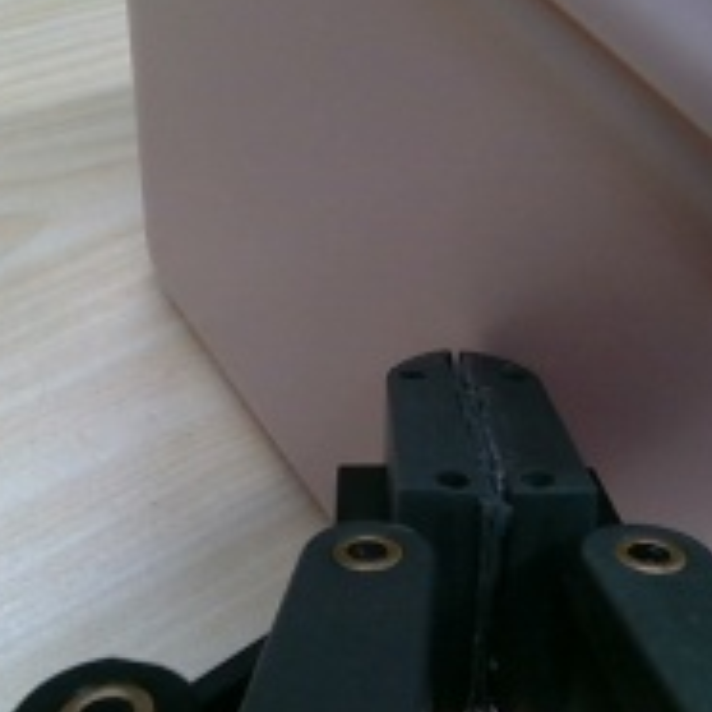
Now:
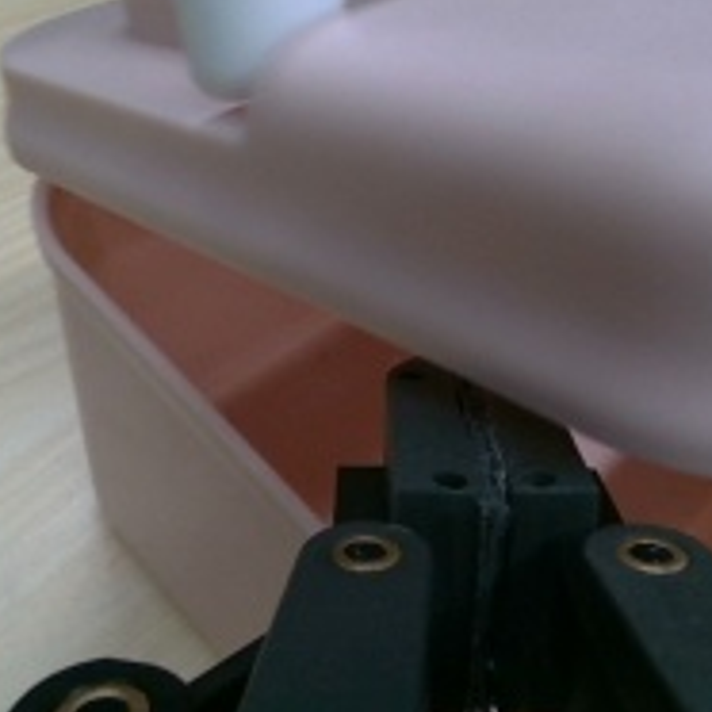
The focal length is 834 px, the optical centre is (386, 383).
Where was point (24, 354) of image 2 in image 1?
[104, 146]
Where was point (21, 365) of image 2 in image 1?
[98, 156]
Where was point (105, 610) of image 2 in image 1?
[152, 420]
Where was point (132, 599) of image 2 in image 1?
[187, 413]
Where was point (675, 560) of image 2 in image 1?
on the gripper
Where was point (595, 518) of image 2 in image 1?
on the gripper
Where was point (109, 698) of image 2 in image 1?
on the gripper
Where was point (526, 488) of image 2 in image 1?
on the gripper
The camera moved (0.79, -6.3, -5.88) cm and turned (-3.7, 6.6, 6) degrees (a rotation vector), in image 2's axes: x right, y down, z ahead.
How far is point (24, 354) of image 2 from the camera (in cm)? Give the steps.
Match in image 1: (104, 146)
Lens distortion: small
With the camera's turn undone = (104, 146) rotated by (3.7, -6.6, -6) degrees = (-43, 112)
Disparity in y = 112 - 354 = -242 px
Pixels from centre = 112 - 383 = -271 px
Depth = (focal length * move down - pixels from centre * move ahead) / disparity = (834 * (-6.3) - (-271) * (-5.88)) / (-242) = (-5254.2 - 1593.48) / (-242) = -6847.68 / (-242) = 28.3 cm
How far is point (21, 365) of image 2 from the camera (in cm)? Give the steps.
Match in image 1: (98, 156)
Lens distortion: small
With the camera's turn undone = (98, 156) rotated by (3.7, -6.6, -6) degrees = (-49, 123)
Disparity in y = 123 - 365 = -242 px
Pixels from centre = 123 - 383 = -260 px
Depth = (focal length * move down - pixels from centre * move ahead) / disparity = (834 * (-6.3) - (-260) * (-5.88)) / (-242) = (-5254.2 - 1528.8) / (-242) = -6783 / (-242) = 28.0 cm
